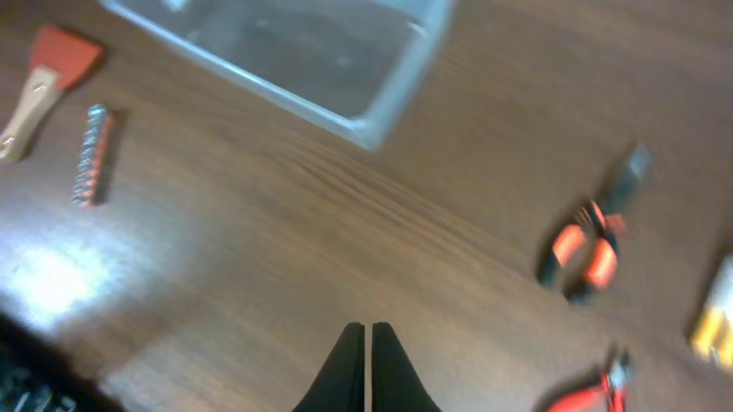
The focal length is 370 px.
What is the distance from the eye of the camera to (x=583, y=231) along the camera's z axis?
351 mm

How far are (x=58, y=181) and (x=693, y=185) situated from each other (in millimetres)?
703

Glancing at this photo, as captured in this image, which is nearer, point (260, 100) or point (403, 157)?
point (403, 157)

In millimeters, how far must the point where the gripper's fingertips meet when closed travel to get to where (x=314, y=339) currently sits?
305

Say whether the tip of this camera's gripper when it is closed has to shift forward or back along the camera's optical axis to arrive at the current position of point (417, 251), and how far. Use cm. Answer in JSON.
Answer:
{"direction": "forward", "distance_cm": 28.4}

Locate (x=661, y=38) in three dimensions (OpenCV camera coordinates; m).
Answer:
(0.309, -0.173, 0.381)

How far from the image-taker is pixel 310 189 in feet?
1.34

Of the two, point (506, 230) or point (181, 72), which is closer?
point (506, 230)

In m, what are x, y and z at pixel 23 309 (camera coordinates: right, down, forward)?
(-0.400, 0.123, 0.434)

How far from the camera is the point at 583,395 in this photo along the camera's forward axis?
1.071ft

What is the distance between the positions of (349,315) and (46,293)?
364 millimetres

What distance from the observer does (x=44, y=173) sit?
0.46 metres

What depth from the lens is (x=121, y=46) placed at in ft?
1.58

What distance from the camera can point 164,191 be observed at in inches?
17.10

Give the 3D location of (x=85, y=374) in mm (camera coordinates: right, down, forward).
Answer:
(-308, 189, 408)

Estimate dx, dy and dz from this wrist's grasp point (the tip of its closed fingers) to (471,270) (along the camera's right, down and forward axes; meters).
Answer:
(0.107, 0.030, 0.273)

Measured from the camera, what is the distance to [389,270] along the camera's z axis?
37.9cm

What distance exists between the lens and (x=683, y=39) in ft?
1.24

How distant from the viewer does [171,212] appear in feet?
1.40

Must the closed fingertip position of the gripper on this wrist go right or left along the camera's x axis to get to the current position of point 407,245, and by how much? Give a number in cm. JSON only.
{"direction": "right", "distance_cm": 4.5}

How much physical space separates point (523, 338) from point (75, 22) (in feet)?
2.22

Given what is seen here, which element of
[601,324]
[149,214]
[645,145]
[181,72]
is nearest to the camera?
[601,324]

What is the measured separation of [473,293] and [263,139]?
28.2 centimetres

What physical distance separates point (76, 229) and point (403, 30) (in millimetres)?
455

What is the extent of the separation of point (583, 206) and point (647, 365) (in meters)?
0.15

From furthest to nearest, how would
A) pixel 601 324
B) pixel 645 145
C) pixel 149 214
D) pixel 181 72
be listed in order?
1. pixel 181 72
2. pixel 149 214
3. pixel 645 145
4. pixel 601 324
